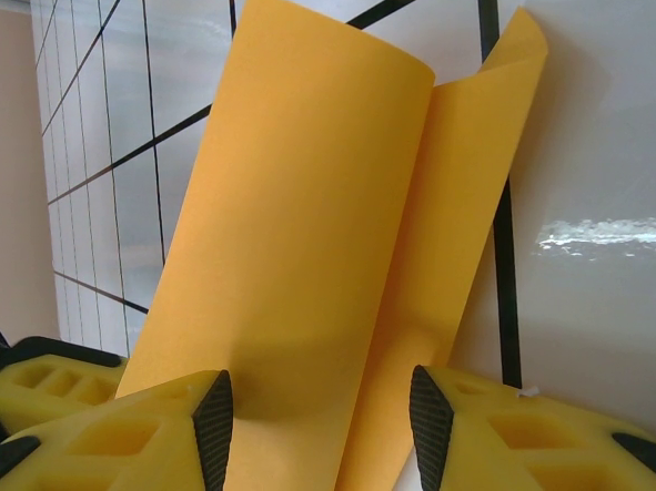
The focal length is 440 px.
gap fingertips the paper at pixel <274, 280>: 2.6 cm
